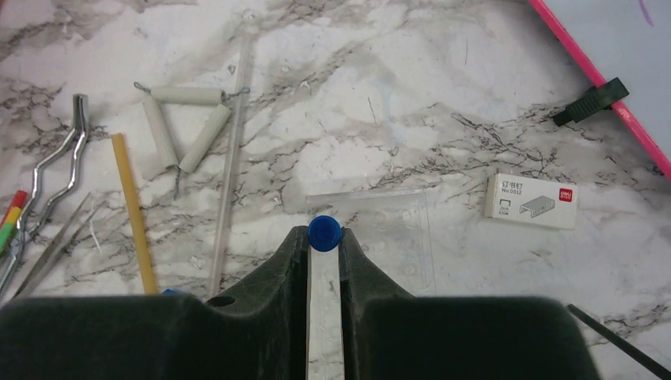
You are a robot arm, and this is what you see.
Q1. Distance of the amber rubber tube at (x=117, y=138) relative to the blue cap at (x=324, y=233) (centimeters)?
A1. 21 centimeters or so.

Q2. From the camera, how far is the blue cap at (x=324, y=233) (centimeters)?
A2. Estimated at 13 centimeters.

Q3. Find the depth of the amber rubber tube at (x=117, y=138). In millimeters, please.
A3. 253 millimeters or so.

